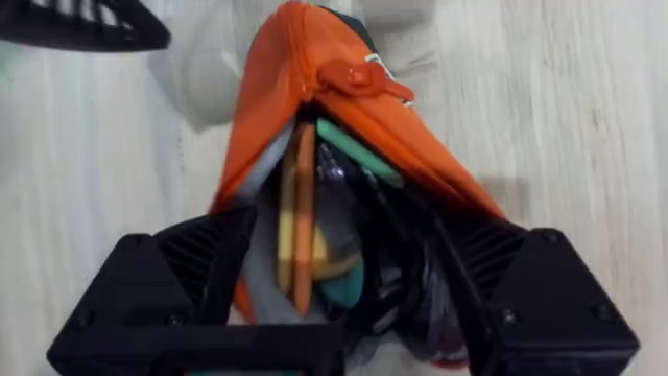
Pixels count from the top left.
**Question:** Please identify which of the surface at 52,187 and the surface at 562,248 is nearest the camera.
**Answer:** the surface at 562,248

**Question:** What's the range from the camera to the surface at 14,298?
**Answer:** 28.2 cm

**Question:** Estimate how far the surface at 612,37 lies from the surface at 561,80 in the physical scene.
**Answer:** 4.4 cm

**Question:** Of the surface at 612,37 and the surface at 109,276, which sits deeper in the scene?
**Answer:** the surface at 612,37

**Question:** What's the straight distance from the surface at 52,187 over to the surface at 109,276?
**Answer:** 20.9 cm

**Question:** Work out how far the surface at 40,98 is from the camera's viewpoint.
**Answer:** 27.8 cm

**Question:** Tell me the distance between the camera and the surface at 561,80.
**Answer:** 25.7 cm

